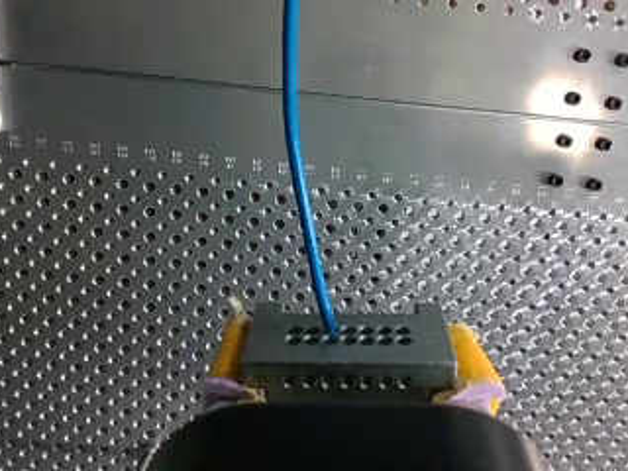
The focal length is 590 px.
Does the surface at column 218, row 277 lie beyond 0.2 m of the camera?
Yes
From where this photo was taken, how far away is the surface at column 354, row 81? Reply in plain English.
It's roughly 0.430 m from the lens.
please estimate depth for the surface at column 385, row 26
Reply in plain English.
Approximately 0.418 m.
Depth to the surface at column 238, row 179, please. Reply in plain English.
About 0.453 m from the camera.
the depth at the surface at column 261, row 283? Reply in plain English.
The camera is 0.480 m from the surface at column 261, row 283.
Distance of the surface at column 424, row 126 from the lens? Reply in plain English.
0.437 m, roughly.
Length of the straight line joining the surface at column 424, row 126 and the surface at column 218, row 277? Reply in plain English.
Around 0.199 m.
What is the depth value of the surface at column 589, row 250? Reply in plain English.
I'd estimate 0.459 m.
